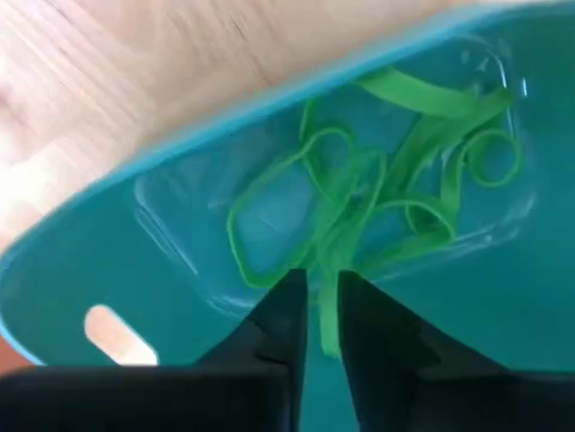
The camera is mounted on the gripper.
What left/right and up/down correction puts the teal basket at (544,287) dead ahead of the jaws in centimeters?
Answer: Right: 7.1 centimeters, then down: 0.8 centimeters
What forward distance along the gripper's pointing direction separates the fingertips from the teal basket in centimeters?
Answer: Approx. 1.1 centimeters
